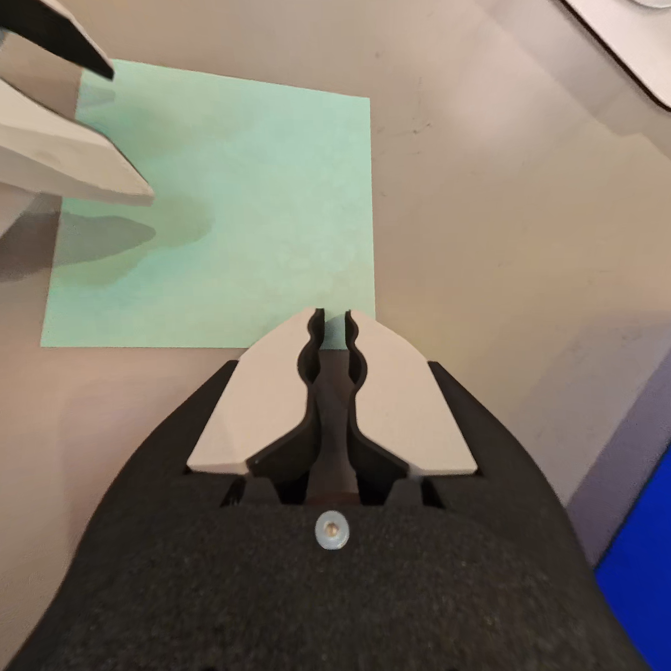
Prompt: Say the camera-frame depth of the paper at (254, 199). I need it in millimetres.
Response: Approximately 150 millimetres.

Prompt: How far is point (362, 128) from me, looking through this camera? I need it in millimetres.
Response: It's about 168 millimetres away.

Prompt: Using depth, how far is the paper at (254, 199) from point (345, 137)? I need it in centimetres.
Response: It's about 6.7 centimetres.

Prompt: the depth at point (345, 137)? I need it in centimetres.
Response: The depth is 16.5 centimetres.

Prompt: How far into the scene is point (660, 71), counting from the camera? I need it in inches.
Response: The depth is 8.3 inches.

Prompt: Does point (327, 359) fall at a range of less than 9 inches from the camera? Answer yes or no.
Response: Yes.

